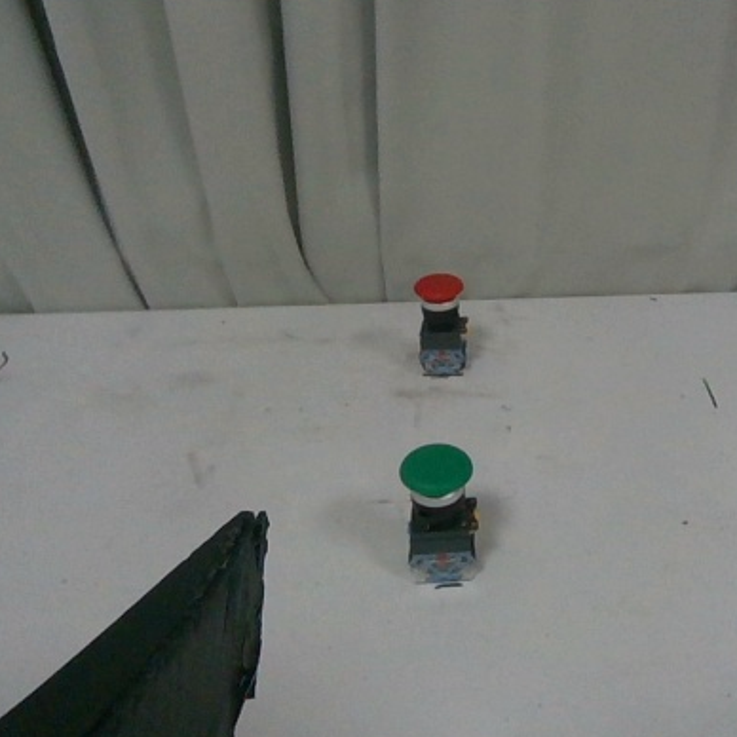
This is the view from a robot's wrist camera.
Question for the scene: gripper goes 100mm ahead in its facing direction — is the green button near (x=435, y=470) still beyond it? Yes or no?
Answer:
Yes
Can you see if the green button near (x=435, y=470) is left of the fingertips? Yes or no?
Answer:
Yes
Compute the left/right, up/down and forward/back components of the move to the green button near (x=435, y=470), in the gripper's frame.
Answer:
Left by 33mm, down by 183mm, forward by 232mm
